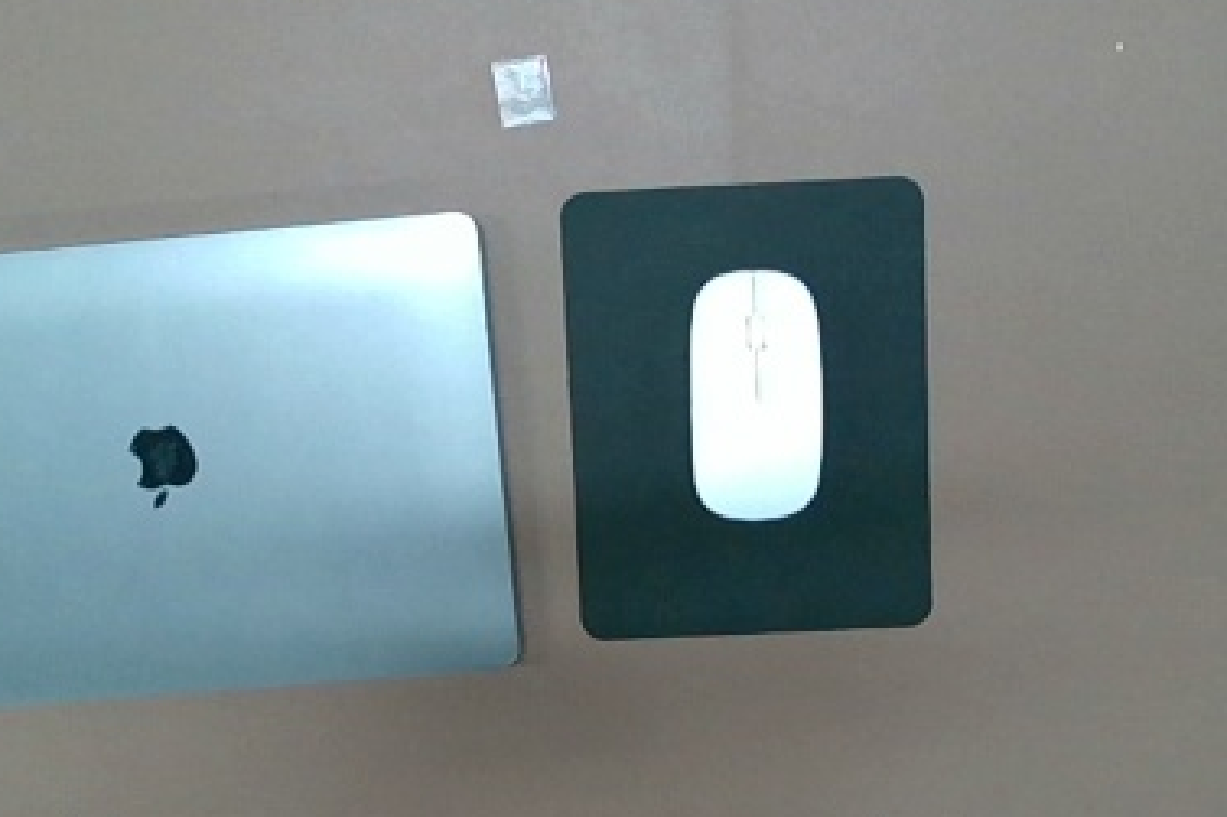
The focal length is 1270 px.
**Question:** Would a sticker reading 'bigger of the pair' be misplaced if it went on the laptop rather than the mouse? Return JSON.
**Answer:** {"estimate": "no"}

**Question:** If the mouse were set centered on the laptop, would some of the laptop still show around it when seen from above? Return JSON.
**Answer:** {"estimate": "yes"}

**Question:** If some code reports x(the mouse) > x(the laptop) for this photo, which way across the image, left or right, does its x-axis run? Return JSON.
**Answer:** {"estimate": "right"}

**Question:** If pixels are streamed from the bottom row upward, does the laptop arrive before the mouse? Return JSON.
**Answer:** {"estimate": "yes"}

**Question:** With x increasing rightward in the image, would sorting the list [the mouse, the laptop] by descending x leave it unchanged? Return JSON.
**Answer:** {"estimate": "yes"}

